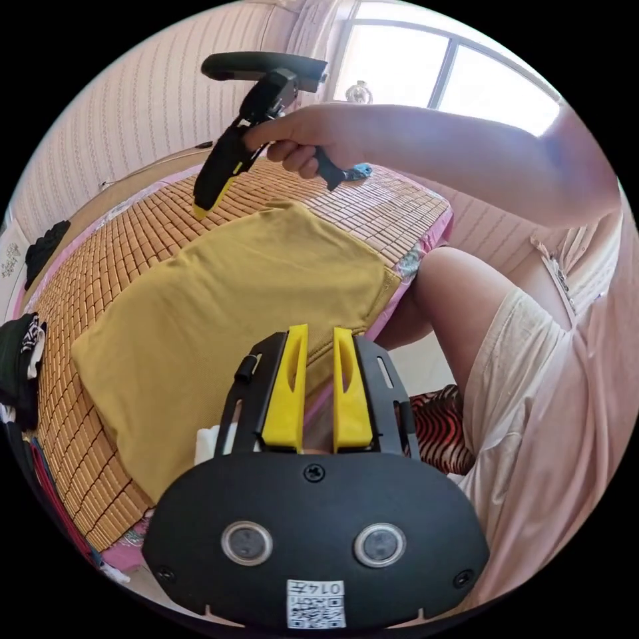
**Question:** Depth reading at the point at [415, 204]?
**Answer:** approximately 53.1 cm

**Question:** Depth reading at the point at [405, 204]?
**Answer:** approximately 51.1 cm

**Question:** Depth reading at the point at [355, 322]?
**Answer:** approximately 23.2 cm

